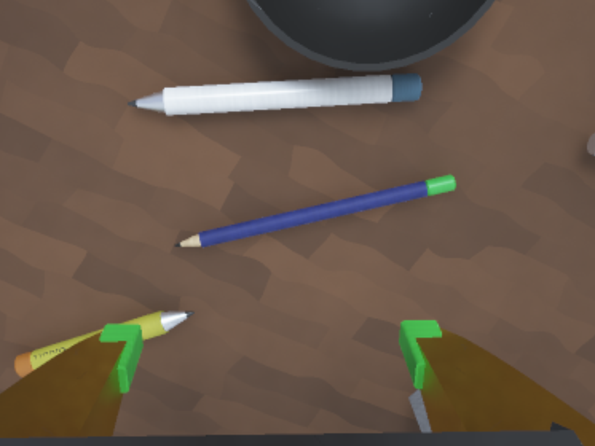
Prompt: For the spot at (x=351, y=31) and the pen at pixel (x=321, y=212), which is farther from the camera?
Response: the pen at pixel (x=321, y=212)

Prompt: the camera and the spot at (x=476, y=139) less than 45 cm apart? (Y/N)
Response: Y

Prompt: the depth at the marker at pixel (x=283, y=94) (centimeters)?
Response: 26.4 cm

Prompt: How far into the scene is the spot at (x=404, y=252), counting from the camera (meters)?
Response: 0.314 m

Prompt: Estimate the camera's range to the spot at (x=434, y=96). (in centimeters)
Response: 28.3 cm

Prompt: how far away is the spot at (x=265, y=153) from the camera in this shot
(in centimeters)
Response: 28.7 cm

